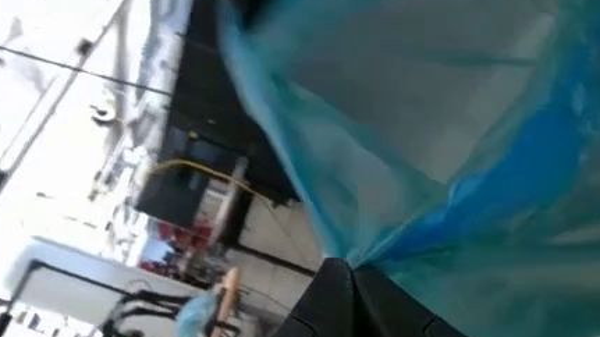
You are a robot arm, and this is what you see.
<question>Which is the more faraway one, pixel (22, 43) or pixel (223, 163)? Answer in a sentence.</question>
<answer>In this photo, of pixel (22, 43) and pixel (223, 163), the more distant one is pixel (22, 43).</answer>
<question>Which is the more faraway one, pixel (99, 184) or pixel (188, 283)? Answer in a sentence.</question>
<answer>In this photo, of pixel (99, 184) and pixel (188, 283), the more distant one is pixel (99, 184).</answer>
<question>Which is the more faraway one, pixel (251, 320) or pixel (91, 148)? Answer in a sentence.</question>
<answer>In this photo, of pixel (251, 320) and pixel (91, 148), the more distant one is pixel (91, 148).</answer>
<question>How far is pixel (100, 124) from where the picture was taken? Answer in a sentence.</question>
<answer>The z-distance from the camera to pixel (100, 124) is 3.52 m.</answer>
